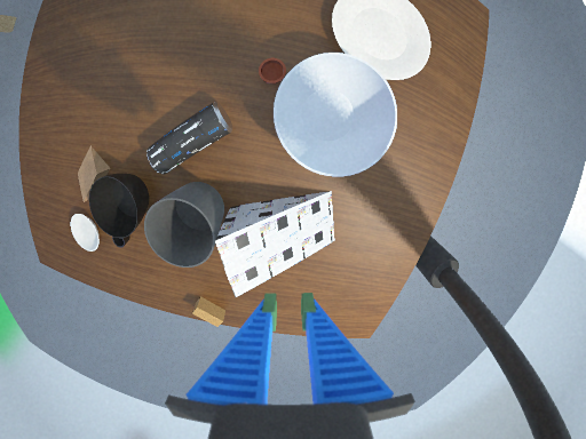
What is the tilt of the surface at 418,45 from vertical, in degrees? 61
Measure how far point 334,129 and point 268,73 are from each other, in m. 0.136
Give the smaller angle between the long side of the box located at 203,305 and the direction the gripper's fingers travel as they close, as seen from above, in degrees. 40
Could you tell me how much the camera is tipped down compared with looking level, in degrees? 65
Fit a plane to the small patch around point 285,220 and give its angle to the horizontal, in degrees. 34
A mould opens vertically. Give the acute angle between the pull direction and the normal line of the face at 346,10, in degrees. 29
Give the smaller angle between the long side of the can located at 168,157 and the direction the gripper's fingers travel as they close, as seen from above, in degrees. 26
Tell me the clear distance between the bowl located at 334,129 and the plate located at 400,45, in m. 0.020
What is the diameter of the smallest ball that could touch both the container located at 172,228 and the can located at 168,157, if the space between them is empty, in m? 0.031
